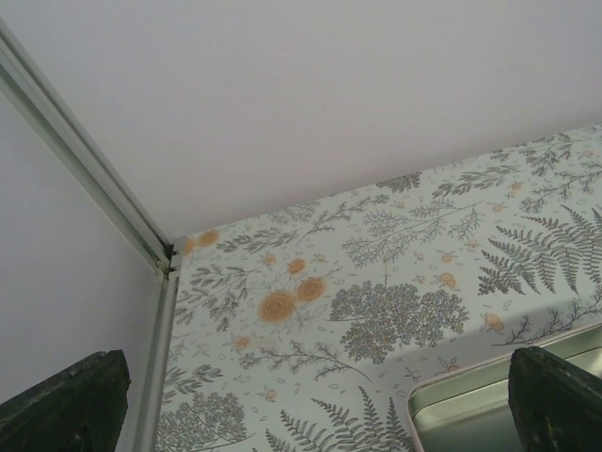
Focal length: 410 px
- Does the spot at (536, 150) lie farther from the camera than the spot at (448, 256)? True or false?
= true
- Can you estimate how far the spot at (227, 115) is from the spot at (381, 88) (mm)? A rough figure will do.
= 176
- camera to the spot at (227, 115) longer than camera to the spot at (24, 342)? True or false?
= true
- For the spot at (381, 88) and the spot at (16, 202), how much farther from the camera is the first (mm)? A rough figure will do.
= 89
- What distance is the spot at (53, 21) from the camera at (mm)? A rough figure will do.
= 381
